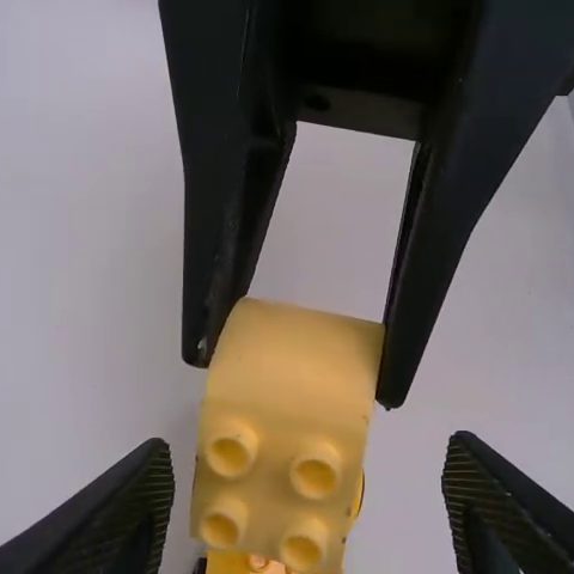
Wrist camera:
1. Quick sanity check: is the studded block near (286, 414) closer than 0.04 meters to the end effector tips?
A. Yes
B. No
A.
